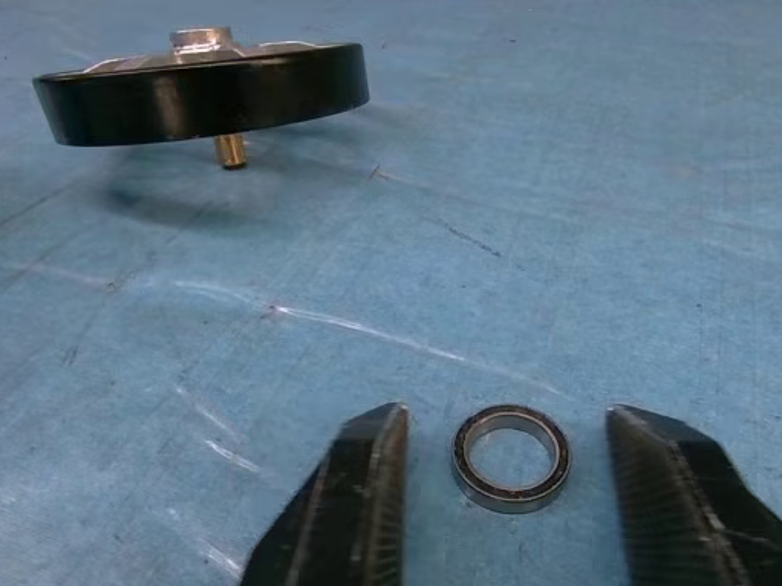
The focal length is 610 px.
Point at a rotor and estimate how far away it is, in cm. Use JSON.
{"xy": [202, 91], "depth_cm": 13.7}
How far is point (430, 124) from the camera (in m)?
0.20
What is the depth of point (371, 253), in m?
0.15
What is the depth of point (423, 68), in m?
0.23
